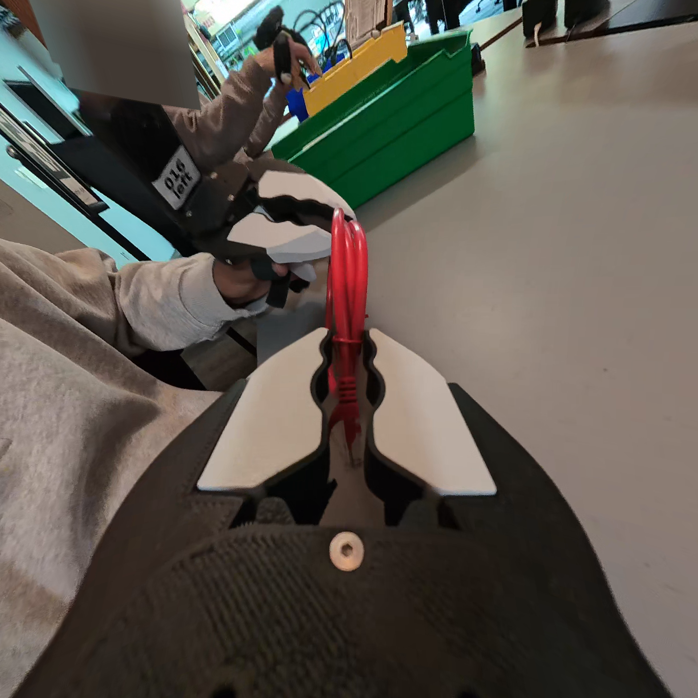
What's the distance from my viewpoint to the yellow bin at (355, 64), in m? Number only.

0.711

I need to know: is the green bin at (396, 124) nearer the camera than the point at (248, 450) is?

no

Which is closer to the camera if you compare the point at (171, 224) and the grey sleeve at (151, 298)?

grey sleeve at (151, 298)

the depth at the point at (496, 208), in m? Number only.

0.281

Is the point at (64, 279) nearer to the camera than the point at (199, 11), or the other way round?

point at (64, 279)

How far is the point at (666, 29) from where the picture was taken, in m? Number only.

0.323

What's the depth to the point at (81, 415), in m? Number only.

0.238

